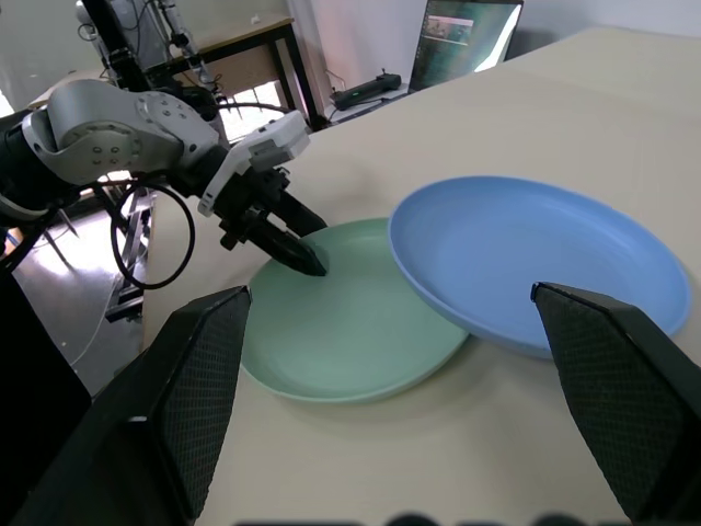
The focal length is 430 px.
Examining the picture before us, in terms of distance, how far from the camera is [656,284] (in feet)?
0.87

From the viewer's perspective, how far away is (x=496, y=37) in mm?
821

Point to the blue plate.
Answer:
(536, 258)

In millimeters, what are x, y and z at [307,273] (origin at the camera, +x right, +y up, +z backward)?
(-33, -7, -366)

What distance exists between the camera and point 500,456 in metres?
0.22

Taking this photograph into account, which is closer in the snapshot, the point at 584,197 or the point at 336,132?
the point at 584,197

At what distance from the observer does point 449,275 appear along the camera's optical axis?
0.30 m

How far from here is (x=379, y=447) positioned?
9.58 inches

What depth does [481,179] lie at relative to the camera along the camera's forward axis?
35.1cm

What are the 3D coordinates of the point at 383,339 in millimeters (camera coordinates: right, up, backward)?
(25, -51, -298)

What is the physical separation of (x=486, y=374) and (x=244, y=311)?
0.20 m

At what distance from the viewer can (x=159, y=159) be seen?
329 mm

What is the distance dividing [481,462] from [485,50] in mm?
841

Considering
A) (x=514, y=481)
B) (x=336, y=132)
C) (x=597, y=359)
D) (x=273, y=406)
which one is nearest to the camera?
(x=597, y=359)

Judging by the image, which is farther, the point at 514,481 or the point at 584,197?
the point at 584,197

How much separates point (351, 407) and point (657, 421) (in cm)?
21.7

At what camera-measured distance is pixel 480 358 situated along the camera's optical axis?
26.8 cm

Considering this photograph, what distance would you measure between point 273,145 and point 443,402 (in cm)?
20.9
